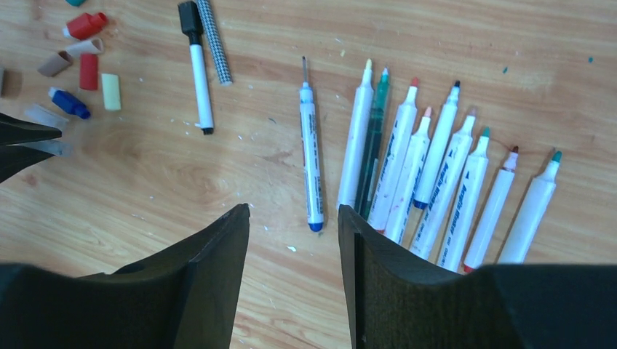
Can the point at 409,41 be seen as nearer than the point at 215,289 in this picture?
No

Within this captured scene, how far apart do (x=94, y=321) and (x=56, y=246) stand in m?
0.338

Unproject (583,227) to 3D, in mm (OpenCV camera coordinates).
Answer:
(174, 34, 194)

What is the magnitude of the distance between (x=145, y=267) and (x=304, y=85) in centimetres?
18.0

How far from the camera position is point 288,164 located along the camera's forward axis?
0.240 metres

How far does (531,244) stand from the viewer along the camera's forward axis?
20.1cm

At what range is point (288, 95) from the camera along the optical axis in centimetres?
23.7

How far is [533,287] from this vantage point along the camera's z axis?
0.032 meters

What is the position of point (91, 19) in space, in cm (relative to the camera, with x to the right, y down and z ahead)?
(-18.4, -13.2, 26.6)

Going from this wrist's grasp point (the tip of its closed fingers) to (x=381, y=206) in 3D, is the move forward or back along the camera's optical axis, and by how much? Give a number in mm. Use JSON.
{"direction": "forward", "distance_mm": 65}

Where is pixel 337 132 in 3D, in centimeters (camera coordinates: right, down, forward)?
(2.3, -2.9, 22.9)

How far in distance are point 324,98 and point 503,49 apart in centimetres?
12.1

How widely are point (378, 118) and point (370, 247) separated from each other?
0.458 ft

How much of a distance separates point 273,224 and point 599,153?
21.9 centimetres

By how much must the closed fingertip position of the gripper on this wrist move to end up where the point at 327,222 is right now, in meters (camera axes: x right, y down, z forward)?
(0.023, 0.018, 0.086)

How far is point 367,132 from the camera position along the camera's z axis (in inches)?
8.58

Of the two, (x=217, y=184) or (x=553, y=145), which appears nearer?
(x=553, y=145)

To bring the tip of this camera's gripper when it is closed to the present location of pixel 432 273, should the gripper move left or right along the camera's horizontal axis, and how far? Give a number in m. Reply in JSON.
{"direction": "right", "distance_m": 0.035}

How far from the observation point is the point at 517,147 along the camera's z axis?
0.197m

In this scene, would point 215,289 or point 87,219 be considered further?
point 87,219

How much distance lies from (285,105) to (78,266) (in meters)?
0.255

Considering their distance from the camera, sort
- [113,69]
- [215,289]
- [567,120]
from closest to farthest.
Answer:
[215,289] < [567,120] < [113,69]

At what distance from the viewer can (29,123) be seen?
244mm

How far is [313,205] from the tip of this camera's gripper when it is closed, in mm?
79

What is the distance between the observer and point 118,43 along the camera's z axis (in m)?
0.274

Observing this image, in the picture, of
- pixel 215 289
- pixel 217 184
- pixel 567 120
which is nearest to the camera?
pixel 215 289

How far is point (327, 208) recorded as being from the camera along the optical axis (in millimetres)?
234
